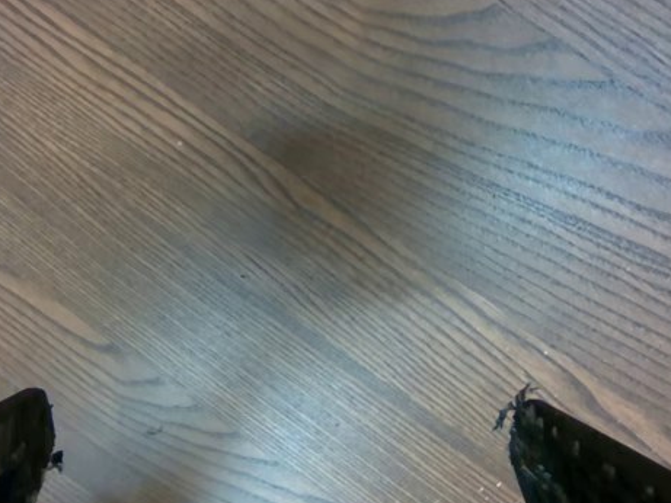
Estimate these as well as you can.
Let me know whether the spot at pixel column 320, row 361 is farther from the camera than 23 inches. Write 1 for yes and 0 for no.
0
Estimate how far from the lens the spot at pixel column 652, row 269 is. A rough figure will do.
around 10 inches
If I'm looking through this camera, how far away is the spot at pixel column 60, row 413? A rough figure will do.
around 13 inches
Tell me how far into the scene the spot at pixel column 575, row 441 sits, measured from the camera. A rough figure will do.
around 3 inches
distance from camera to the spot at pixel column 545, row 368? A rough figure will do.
around 11 inches
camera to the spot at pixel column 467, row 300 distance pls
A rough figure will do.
around 10 inches
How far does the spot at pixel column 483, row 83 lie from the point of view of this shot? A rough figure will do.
around 9 inches
